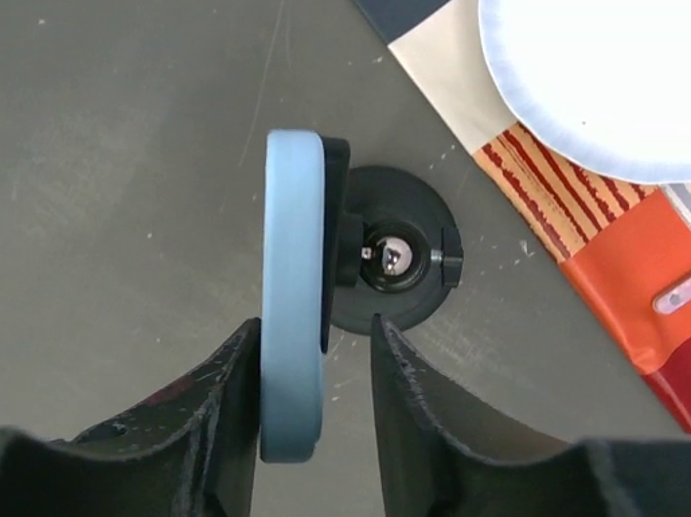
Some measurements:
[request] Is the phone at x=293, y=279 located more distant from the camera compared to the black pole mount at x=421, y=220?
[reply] No.
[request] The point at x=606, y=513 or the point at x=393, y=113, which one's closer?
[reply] Of the point at x=393, y=113 and the point at x=606, y=513, the lower depth value goes to the point at x=606, y=513.
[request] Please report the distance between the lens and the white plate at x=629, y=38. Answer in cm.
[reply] The picture puts the white plate at x=629, y=38 at a depth of 33.3 centimetres.
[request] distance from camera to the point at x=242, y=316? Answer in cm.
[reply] The range from the camera to the point at x=242, y=316 is 36.2 centimetres.
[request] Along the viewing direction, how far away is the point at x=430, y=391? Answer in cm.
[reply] Relative to the camera, the point at x=430, y=391 sits at a depth of 9.4 centimetres.
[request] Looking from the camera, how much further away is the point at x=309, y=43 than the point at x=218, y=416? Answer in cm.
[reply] The extra depth of the point at x=309, y=43 over the point at x=218, y=416 is 27.2 centimetres.
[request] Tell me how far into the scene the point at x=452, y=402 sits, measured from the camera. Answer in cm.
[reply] The point at x=452, y=402 lies at roughly 8.9 centimetres from the camera.
